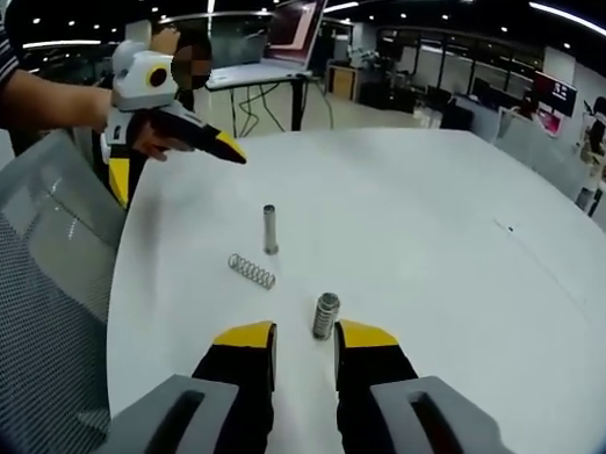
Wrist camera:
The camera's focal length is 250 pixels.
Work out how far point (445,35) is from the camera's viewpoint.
338.3 centimetres
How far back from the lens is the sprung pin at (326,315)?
16.6 centimetres
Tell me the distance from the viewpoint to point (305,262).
26.5 centimetres
